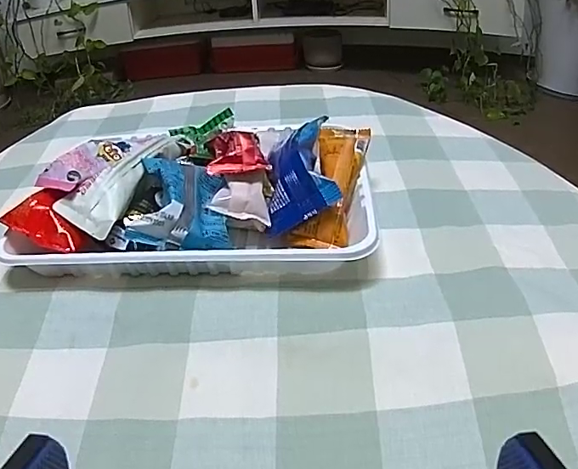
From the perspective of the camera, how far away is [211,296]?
1.087 feet

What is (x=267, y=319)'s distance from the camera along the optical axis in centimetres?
31.3

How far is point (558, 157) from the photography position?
1.507m

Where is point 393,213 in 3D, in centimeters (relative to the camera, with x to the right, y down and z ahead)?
(8.1, -1.7, 40.3)

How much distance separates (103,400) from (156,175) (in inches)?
6.87

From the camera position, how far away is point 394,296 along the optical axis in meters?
0.326

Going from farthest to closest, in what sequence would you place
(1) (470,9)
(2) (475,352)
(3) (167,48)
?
1. (3) (167,48)
2. (1) (470,9)
3. (2) (475,352)

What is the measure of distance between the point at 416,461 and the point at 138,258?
212 mm

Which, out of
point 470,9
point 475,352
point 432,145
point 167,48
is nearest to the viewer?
point 475,352

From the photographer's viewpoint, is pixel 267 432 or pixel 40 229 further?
pixel 40 229

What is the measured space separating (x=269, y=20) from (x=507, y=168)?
1699 millimetres

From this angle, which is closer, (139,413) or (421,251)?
(139,413)

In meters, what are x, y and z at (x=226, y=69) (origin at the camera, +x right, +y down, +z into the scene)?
(-0.260, -0.703, 2.125)

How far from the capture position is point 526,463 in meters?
0.092

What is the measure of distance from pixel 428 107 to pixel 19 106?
1763 mm

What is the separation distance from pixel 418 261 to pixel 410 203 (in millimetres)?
73

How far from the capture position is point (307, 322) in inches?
12.20

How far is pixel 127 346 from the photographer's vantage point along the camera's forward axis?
29.9 centimetres

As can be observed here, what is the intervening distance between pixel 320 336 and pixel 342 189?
0.123m

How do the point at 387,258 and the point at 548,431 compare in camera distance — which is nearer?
the point at 548,431

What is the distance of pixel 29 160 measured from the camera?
0.525m

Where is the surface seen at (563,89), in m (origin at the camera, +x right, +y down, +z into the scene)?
(1.134, -0.627, 1.907)

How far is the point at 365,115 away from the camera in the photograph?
0.558 meters
